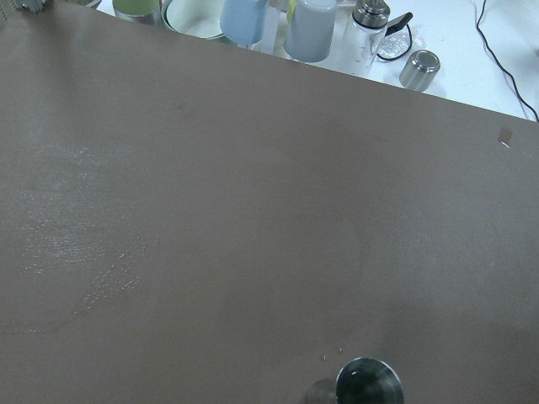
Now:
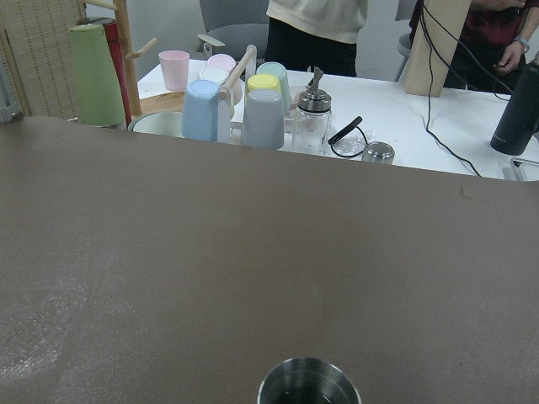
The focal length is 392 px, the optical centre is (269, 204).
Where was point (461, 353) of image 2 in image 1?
[458, 312]
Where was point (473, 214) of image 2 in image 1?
[503, 161]
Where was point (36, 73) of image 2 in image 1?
out of view
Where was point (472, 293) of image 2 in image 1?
[482, 252]
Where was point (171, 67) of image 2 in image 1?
out of view
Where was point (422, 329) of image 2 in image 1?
[427, 287]
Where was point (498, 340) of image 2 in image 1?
[494, 302]
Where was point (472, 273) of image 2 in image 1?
[486, 230]
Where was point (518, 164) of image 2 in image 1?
out of view
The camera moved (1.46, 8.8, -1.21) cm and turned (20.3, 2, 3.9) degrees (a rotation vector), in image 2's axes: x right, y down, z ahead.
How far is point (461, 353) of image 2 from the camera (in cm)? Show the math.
Same point in image 1: (458, 312)
Lens distortion: small
With the camera's turn undone = (458, 312) rotated by (-20.3, -2, -3.9) degrees = (486, 465)
Shift in y = 465 - 353 = 112 px
Pixels from centre = 465 - 204 = 261 px
Depth = (focal length * move down - pixels from centre * move ahead) / shift = (392 * 8.8 - 261 * (-1.21)) / 112 = (3449.6 - (-315.81)) / 112 = 3765.41 / 112 = 33.6 cm
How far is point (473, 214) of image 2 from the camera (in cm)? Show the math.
Same point in image 1: (503, 161)
Lens distortion: small
With the camera's turn undone = (503, 161) rotated by (-20.3, -2, -3.9) degrees = (490, 286)
Shift in y = 286 - 214 = 72 px
Pixels from centre = 286 - 204 = 82 px
Depth = (focal length * move down - pixels from centre * move ahead) / shift = (392 * 8.8 - 82 * (-1.21)) / 72 = (3449.6 - (-99.22)) / 72 = 3548.82 / 72 = 49.3 cm
